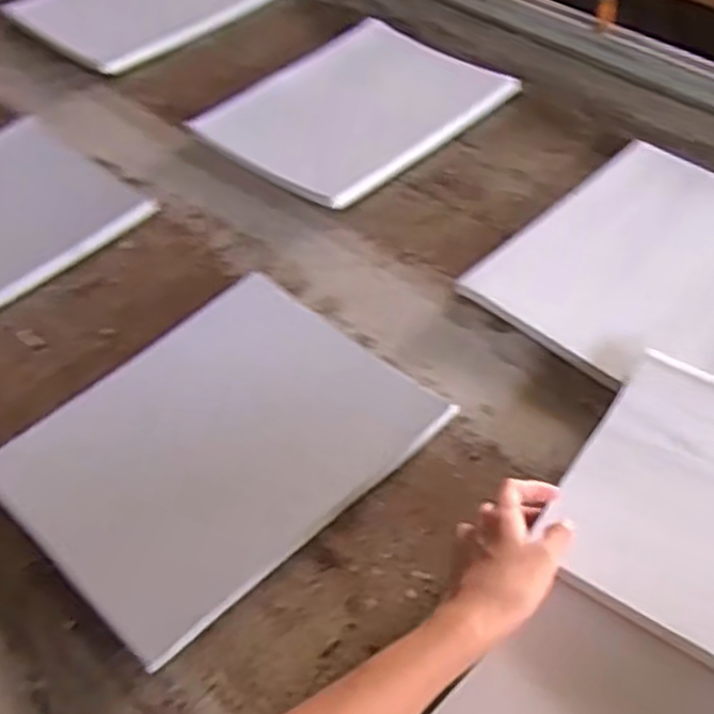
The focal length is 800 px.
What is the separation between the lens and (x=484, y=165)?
80.6cm

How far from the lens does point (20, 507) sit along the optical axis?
58.7cm

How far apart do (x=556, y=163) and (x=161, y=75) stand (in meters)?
0.490

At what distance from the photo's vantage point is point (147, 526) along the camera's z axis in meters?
0.551

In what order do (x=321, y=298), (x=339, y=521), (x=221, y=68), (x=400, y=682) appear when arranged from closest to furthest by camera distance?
(x=400, y=682)
(x=339, y=521)
(x=321, y=298)
(x=221, y=68)

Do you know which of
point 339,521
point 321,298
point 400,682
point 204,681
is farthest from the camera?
point 321,298

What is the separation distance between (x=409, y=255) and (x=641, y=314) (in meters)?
0.216

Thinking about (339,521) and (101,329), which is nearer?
(339,521)

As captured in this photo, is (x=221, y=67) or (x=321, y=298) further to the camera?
(x=221, y=67)

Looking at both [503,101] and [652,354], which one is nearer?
[652,354]

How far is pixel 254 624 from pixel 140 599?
74 millimetres

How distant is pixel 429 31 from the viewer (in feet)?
3.303

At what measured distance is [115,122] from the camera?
3.048ft

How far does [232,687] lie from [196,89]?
27.91 inches

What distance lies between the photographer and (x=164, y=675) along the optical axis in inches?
19.67

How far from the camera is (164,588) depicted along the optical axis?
1.715 ft

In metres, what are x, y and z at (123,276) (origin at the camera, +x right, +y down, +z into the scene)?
(-0.209, -0.070, 0.760)

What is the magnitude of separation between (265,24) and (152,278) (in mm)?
458

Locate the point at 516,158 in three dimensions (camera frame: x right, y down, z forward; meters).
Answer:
(0.162, -0.199, 0.811)

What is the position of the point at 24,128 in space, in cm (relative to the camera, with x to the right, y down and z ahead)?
(-35.0, -23.9, 91.7)

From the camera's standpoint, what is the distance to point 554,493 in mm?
511

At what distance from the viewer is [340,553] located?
1.782ft

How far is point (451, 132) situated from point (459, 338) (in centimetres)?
28.4
